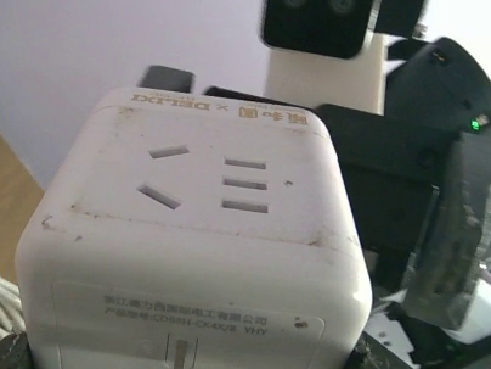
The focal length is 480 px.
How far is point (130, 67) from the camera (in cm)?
65.1
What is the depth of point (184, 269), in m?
0.072
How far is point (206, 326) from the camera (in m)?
0.077
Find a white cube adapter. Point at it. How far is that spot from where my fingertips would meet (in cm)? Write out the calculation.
Where the fingertips would meet: at (186, 360), depth ≈ 9.5 cm
White cube adapter: at (191, 223), depth ≈ 7.7 cm
Forward = object depth − fingertip depth = 7.7 − 9.5 = -1.8 cm
Right of the fingertips ≈ 0.1 cm
Down from the fingertips ≈ -2.9 cm
Distance = √(forward² + right² + down²) = √((-1.8)² + 0.1² + (-2.9)²) = 3.4 cm
